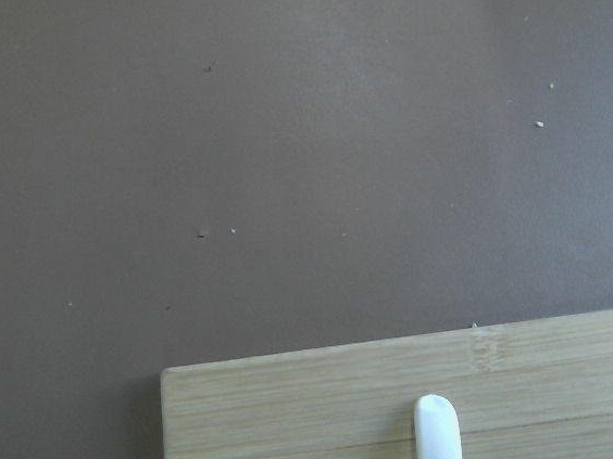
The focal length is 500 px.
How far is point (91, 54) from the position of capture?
28.7 centimetres

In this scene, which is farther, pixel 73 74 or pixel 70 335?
pixel 73 74

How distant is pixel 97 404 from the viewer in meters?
0.237

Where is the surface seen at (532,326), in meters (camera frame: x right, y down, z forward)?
(0.099, 0.043, 0.222)

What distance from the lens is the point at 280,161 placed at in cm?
26.6

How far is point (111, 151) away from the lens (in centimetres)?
27.1

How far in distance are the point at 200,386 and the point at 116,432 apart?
0.167 feet

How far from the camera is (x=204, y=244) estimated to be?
0.838 ft

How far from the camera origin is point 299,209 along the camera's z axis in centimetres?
25.8

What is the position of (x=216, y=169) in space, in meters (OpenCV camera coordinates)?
(-0.048, -0.032, 0.266)

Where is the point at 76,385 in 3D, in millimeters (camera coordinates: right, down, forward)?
(-111, 75, 240)

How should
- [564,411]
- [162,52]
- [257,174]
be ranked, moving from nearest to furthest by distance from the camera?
[564,411], [257,174], [162,52]

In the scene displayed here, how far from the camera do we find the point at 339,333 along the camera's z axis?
0.241 m

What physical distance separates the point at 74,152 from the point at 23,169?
0.095 ft

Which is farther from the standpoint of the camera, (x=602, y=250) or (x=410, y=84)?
(x=410, y=84)

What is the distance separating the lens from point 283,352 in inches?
9.44

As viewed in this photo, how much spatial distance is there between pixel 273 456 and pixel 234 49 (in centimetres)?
21.3

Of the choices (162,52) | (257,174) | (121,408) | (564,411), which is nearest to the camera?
(564,411)

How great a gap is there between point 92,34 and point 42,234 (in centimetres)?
12.1

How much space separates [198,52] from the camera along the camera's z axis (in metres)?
0.284

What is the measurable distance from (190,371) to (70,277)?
85mm

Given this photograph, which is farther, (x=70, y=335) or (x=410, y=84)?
(x=410, y=84)

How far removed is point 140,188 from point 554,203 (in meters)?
0.213
